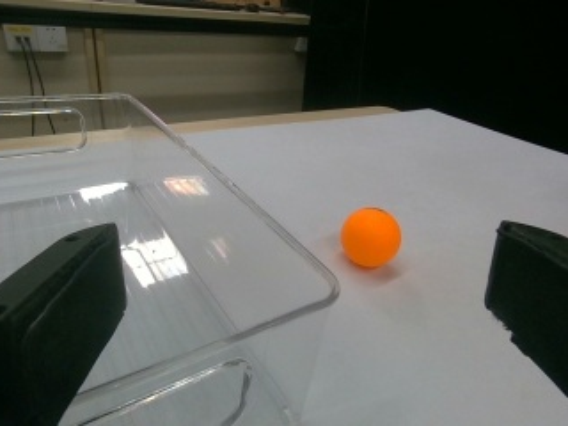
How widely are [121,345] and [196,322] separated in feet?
0.128

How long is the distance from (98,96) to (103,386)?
252 mm

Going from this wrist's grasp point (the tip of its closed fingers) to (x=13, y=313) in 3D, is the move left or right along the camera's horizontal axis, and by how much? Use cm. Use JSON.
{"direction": "left", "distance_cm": 4.3}

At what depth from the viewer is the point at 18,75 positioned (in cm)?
119.7

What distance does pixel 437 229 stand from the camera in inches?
12.98

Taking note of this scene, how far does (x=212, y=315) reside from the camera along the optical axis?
0.697ft

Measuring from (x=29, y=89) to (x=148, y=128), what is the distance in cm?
127.9

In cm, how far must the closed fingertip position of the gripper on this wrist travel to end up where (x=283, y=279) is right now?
4.3

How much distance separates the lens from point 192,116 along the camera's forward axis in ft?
5.418

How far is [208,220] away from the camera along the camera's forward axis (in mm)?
205

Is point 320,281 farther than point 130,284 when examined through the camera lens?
No

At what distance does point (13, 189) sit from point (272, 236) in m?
0.242

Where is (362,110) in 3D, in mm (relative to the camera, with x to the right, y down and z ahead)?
(145, -189, 720)

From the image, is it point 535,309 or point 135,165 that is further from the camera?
point 135,165

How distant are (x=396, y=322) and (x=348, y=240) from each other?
0.193 ft

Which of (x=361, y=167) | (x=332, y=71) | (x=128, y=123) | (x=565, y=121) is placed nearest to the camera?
(x=128, y=123)

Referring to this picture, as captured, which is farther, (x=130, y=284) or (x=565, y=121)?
(x=565, y=121)

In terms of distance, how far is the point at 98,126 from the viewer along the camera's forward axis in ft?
0.967

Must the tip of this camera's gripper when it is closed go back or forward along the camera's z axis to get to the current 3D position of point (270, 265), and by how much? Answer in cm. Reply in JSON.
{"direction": "forward", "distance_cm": 4.5}

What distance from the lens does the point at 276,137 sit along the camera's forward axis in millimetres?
477

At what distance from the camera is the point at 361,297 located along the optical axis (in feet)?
0.794

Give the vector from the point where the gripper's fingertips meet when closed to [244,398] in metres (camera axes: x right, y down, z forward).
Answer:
(-0.017, 0.052, 0.008)

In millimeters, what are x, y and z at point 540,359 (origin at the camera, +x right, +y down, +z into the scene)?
(47, 27, 73)

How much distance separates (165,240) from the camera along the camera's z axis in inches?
10.46

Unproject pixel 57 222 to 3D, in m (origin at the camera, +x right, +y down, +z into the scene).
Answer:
(-0.163, 0.007, 0.269)

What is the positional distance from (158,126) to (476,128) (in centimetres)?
55.0

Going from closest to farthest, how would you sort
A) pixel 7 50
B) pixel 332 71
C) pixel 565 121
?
pixel 565 121, pixel 7 50, pixel 332 71
